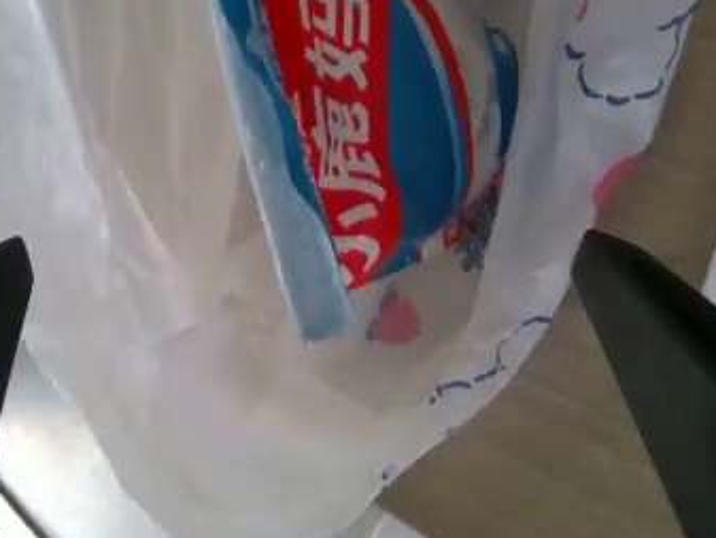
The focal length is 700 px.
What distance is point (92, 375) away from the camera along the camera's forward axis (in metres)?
0.266

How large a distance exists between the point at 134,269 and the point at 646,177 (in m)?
0.179

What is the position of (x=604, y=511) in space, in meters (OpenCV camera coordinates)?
(0.084, 0.084, 0.252)

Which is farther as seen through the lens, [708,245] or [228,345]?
[228,345]

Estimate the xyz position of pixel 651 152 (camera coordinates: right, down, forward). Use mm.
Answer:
(91, -37, 238)

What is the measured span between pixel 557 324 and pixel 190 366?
0.150 m

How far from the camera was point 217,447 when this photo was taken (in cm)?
30.2

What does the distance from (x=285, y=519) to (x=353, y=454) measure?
38 mm

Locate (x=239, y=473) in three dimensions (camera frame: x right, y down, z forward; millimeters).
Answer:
(-52, 90, 299)

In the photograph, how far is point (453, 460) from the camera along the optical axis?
0.285 m

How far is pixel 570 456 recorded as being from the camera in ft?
0.846

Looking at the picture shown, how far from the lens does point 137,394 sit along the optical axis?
278mm

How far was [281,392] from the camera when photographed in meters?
0.318

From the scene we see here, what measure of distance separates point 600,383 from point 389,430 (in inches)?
2.88

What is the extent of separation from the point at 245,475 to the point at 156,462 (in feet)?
0.130

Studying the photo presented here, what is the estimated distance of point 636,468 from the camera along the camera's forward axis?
246 mm

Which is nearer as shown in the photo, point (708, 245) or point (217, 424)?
point (708, 245)

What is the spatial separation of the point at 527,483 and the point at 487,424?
1.00 inches

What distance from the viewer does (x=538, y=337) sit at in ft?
0.853

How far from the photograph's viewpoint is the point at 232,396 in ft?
1.033
